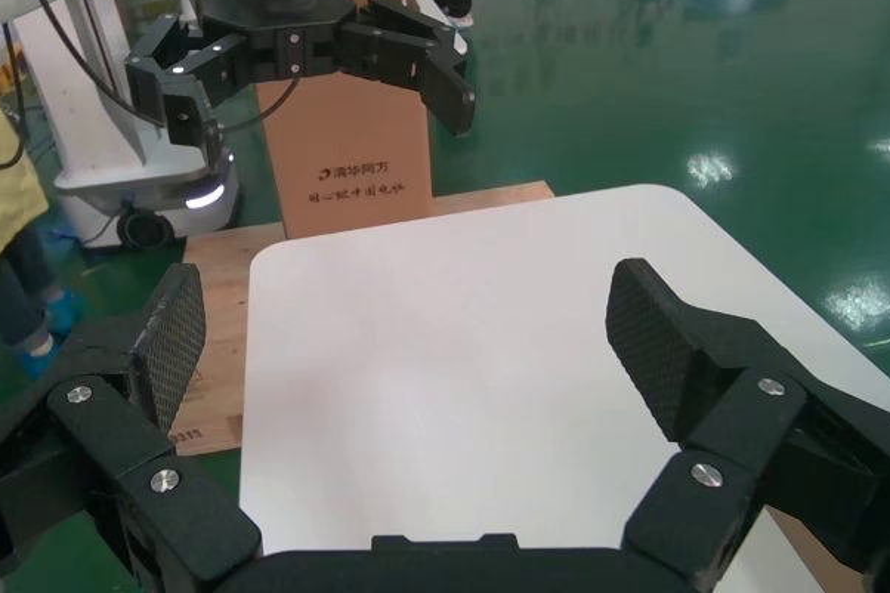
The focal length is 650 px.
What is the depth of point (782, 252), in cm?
186.6
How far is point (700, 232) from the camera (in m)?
0.773
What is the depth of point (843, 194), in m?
2.061
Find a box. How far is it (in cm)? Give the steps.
Position in the image: (346, 130)
Endpoints: (273, 163), (428, 137)
Size in pixels = √((428 − 273)² + (163 − 137)²) = 157 px
True size ≈ 37.4 cm
Depth = focal length × true size / size in pixels = 650 × 37.4 / 157 = 154.8 cm
